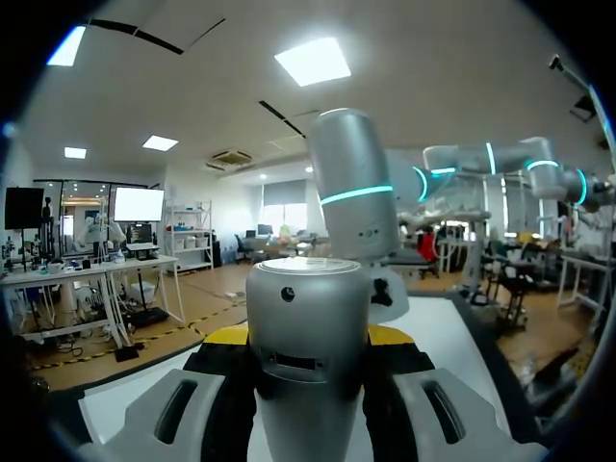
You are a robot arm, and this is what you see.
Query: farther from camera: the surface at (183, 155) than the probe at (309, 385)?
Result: Yes.
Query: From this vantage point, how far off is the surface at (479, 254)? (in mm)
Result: 1669 mm.
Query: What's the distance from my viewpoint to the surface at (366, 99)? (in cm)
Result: 208.5 cm.
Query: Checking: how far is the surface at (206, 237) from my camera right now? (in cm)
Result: 473.2 cm.
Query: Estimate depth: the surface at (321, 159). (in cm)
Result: 23.2 cm.
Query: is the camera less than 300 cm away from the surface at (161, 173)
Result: No.
